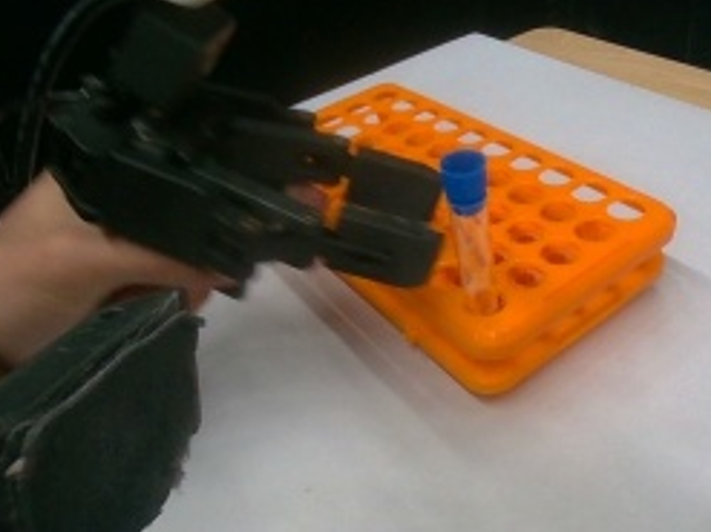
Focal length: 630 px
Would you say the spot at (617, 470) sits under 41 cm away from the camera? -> yes
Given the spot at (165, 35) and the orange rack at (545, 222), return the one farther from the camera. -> orange rack at (545, 222)
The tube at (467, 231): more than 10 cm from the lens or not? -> yes
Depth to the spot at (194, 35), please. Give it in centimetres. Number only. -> 21.9
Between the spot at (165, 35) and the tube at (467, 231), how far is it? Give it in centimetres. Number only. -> 12.0
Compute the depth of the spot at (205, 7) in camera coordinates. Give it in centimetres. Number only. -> 23.1
